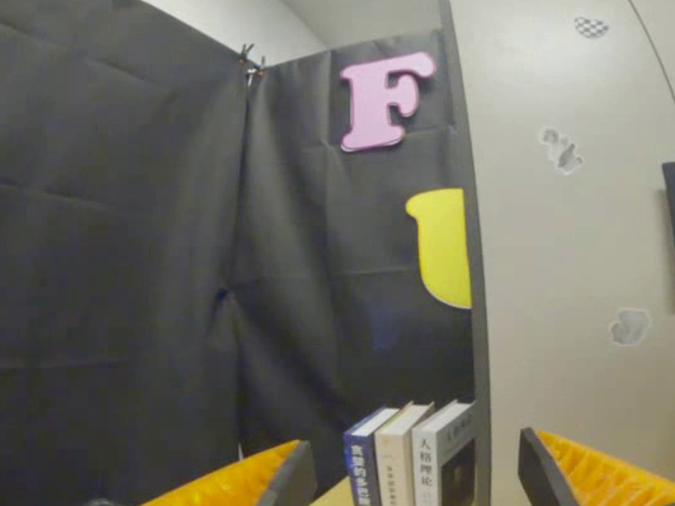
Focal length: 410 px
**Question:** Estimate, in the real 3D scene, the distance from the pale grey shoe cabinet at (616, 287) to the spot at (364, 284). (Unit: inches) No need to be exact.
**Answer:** 28in

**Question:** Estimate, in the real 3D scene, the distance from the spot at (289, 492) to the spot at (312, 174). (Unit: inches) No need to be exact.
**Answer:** 43in

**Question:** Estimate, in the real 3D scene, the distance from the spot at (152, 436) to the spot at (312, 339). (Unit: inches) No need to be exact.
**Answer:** 20in

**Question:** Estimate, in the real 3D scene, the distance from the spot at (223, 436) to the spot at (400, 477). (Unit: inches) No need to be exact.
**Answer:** 25in

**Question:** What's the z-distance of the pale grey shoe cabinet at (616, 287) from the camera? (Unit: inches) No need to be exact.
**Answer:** 14in

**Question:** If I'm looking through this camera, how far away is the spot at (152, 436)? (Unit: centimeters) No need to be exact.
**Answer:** 81cm

